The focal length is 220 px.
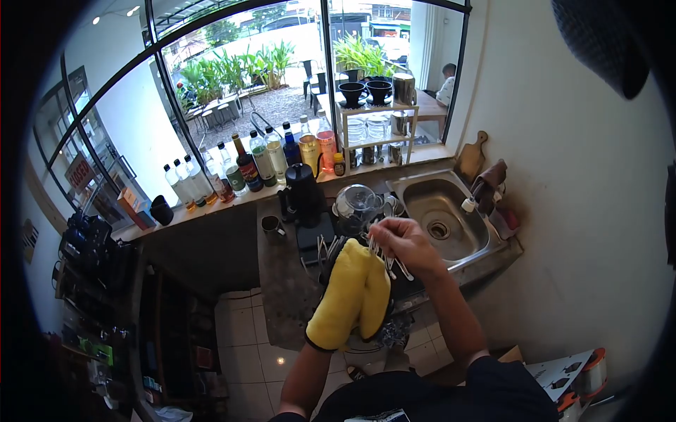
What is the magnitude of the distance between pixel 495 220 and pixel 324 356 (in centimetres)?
81.3

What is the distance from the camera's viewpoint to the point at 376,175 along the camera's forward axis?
0.961 m

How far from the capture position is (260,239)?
2.481 feet

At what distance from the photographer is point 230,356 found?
108.5 cm

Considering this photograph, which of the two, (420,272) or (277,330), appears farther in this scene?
(277,330)

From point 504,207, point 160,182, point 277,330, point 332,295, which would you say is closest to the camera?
point 332,295

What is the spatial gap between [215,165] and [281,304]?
1917mm

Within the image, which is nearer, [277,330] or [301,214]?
[277,330]

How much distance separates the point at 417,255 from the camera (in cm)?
31.9

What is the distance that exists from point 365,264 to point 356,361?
1.343m

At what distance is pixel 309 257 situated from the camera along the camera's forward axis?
734 mm

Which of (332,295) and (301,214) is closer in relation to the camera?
(332,295)

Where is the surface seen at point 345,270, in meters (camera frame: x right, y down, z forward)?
(-0.009, 0.087, 0.326)

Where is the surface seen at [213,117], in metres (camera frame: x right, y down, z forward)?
(-2.583, -1.807, 3.147)

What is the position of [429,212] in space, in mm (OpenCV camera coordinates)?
(377, -6, 1005)

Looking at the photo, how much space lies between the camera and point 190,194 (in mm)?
799

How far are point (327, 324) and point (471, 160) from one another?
92.3 cm

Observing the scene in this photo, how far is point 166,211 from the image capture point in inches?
30.83

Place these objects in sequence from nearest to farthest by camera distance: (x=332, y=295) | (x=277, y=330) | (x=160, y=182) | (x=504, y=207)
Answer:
(x=332, y=295) → (x=277, y=330) → (x=504, y=207) → (x=160, y=182)

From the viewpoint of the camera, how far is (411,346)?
3.799 ft

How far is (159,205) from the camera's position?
0.749 m

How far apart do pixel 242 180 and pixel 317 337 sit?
76.8 centimetres

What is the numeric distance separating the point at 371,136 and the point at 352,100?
19.3 cm
